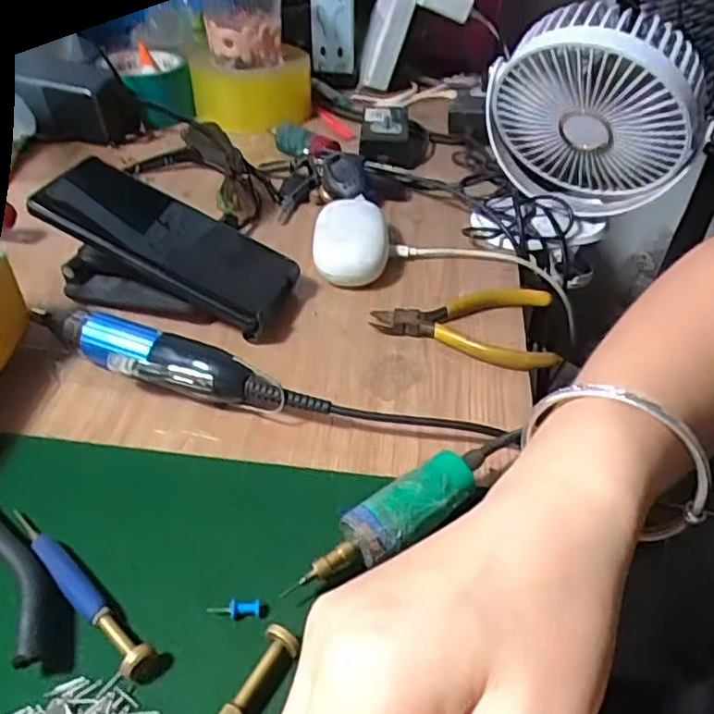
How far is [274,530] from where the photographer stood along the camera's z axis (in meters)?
0.328

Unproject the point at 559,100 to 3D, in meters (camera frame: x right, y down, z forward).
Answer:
(0.146, -0.186, 0.479)

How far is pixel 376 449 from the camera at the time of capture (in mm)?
370

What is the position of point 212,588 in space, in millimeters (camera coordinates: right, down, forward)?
(-66, 105, 301)

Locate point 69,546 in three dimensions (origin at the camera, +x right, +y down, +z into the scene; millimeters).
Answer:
(-136, 90, 314)

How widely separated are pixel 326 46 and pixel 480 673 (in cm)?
78.9

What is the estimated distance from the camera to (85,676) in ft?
0.881

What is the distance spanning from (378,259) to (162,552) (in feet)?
0.837

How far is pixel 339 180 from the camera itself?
0.559 metres

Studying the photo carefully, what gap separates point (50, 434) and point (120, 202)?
0.163m

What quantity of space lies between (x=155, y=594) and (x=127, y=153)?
490 millimetres

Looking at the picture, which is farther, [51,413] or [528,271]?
[528,271]

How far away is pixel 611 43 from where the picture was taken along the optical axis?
421 mm

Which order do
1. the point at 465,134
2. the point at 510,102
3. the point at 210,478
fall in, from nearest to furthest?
the point at 210,478
the point at 510,102
the point at 465,134

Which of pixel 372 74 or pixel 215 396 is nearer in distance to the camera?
pixel 215 396

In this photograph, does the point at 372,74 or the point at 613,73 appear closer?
the point at 613,73

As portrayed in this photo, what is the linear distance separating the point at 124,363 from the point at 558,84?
0.350 meters

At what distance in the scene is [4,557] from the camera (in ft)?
0.979

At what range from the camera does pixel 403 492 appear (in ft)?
1.004

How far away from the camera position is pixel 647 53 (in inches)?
16.67

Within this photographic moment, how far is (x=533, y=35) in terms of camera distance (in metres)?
0.476

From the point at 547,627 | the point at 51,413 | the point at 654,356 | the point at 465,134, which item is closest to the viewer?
the point at 547,627

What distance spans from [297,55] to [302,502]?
58.1 centimetres
